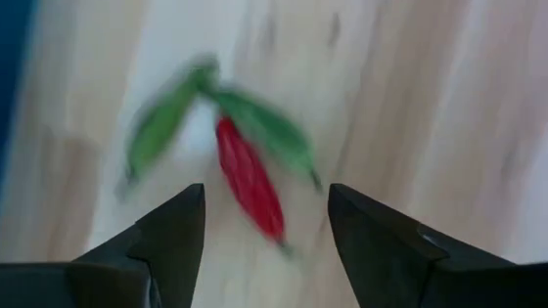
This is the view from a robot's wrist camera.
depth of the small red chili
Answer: Around 4.9 in.
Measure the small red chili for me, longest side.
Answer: Around 2.3 in.
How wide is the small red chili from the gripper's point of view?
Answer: Around 0.6 in.
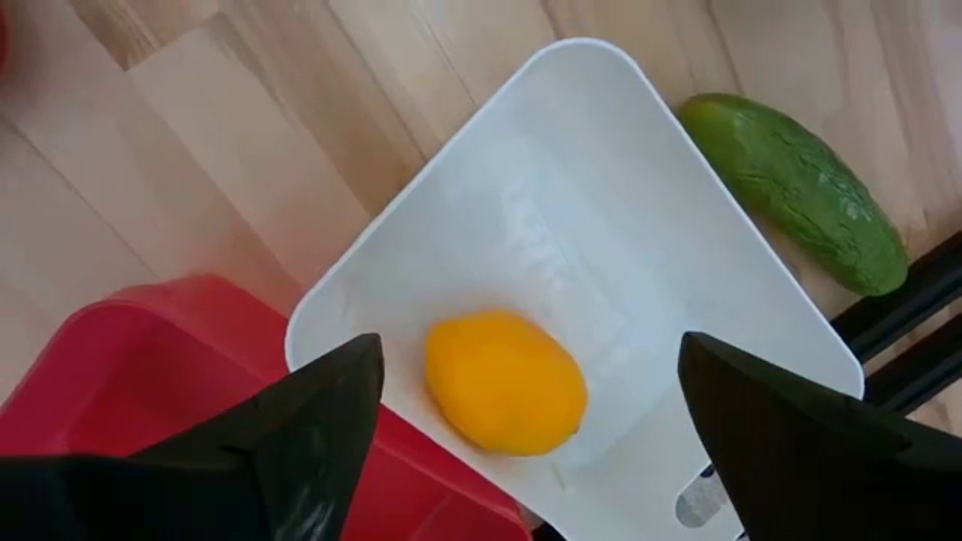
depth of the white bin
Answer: Around 9.2 in.
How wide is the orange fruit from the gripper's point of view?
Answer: Around 2.7 in.
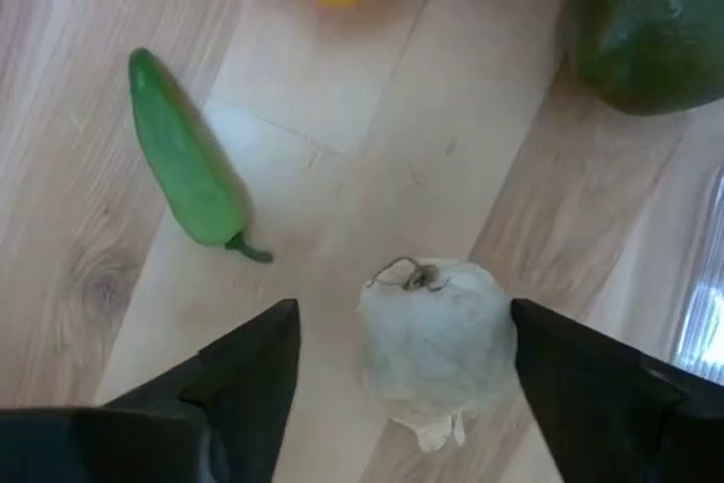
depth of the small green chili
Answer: Around 4.4 in.
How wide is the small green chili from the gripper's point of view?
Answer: Around 0.8 in.
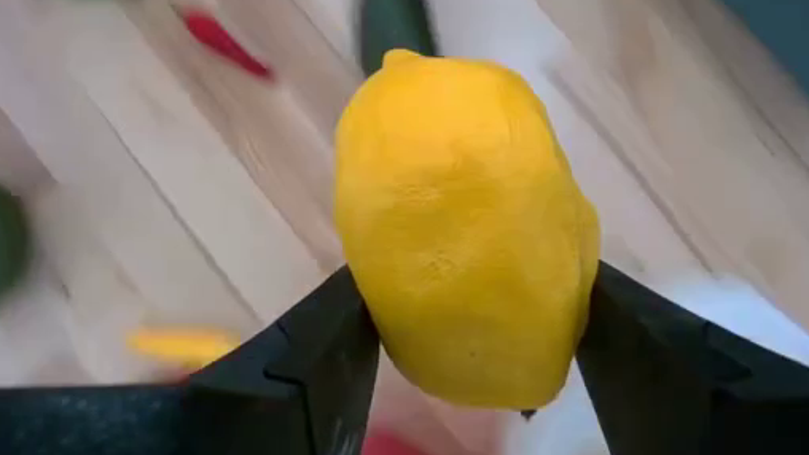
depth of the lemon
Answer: Around 3.2 in.
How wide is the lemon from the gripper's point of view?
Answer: Around 1.8 in.
